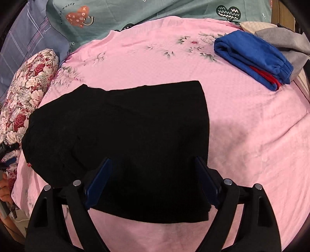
Input: Give me the depth of the pink sheet located at (x=242, y=135). Reply in plain English.
Output: The pink sheet located at (x=242, y=135) lies at roughly 133 mm from the camera.
Input: How far does the black pants located at (x=124, y=131) lie from the point of view of this shot? Reply in plain English.
Output: The z-distance from the camera to the black pants located at (x=124, y=131) is 158 mm.
Input: Distance of the spot at (x=151, y=228) from the lens? Reply in plain English.
Output: The spot at (x=151, y=228) sits 96 mm from the camera.
Input: Check whether the distance from the camera to the spot at (x=122, y=94) is below 300 mm.
Output: Yep.
